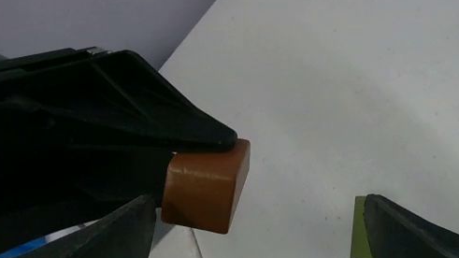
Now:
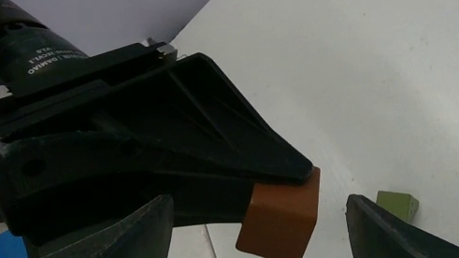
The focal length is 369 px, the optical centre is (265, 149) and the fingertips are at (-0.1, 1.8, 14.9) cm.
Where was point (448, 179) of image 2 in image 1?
[421, 179]
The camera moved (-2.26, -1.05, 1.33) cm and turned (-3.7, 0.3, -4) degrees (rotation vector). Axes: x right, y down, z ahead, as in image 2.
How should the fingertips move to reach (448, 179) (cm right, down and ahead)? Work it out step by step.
Match in image 1: (421, 179)
Lens distortion: small
Without the rotation = (421, 179) rotated by (3.7, -0.3, 4) degrees = (416, 166)
Shift in x = 416 − 448 = -32 px
Pixels from centre = 416 − 265 = 151 px
Depth = (focal length × move right − pixels from centre × move ahead) / shift = (369 × (-2.26) − 151 × 1.33) / (-32) = (-833.94 − 200.83) / (-32) = -1034.77 / (-32) = 32.3 cm
Right of the camera = (x − centre x) × depth / focal length = (448 − 265) × 32.3 / 369 = 16.0 cm
Down from the camera = (y − centre y) × depth / focal length = (179 − 149) × 32.3 / 369 = 2.6 cm
From the fingertips = (right, down, depth) − fingertips = (16.0, 2.6, 32.3) − (-0.1, 1.8, 14.9) = (16.1, 0.8, 17.4) cm
Would closing now pinch that exact spot? no
